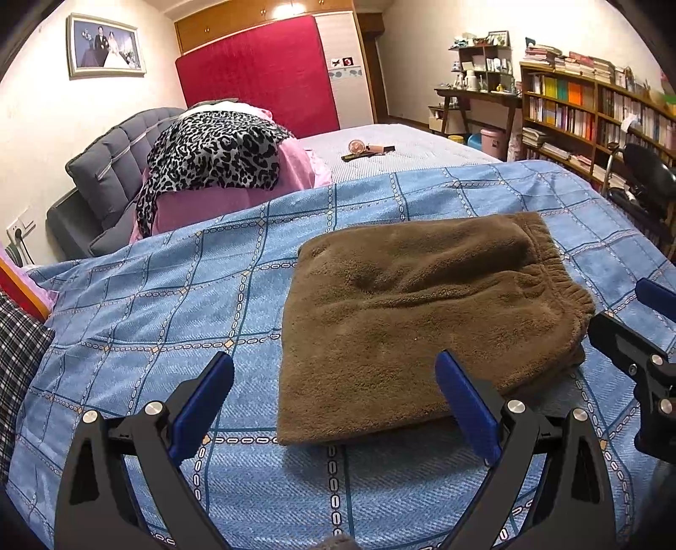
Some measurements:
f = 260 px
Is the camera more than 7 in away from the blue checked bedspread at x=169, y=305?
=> Yes.
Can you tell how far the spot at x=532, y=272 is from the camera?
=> About 0.205 m.
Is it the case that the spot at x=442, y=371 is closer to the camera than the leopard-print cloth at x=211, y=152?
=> Yes.
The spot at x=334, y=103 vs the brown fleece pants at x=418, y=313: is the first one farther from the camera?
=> Yes.
